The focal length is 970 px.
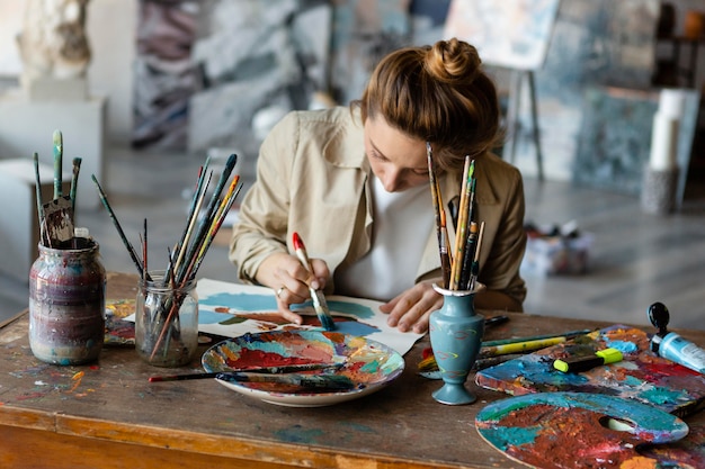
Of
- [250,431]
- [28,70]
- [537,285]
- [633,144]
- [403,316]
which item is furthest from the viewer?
[633,144]

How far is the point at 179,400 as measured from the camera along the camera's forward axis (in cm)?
137

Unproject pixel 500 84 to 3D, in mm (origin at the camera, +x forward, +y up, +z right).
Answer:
(6941, 1073, 1061)

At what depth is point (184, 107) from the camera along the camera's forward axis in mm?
7043

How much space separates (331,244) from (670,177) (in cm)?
456

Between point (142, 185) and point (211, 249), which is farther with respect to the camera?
point (142, 185)

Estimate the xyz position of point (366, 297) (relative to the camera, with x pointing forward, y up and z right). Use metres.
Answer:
(2.04, -0.13, 0.03)

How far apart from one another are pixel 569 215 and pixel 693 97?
1.22 metres

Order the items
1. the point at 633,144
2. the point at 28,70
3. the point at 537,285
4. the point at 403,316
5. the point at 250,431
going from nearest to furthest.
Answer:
the point at 250,431 < the point at 403,316 < the point at 537,285 < the point at 28,70 < the point at 633,144

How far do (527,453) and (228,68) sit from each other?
6.01m

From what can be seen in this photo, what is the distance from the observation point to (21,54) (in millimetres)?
5344

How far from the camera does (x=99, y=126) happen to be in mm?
5418

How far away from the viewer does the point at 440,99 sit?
5.92 ft

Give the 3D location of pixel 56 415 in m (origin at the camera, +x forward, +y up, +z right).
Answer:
(1.30, -0.24, -0.40)

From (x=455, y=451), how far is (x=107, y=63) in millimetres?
6438

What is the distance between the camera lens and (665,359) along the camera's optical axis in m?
1.63

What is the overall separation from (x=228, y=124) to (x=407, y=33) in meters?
1.45

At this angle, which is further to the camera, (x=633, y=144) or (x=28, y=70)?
(x=633, y=144)

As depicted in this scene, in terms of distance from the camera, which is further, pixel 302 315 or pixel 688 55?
pixel 688 55

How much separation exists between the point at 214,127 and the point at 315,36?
38.8 inches

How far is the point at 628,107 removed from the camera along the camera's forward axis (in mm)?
6504

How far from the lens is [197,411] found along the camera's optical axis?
1.33 metres

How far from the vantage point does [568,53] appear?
6.79 m
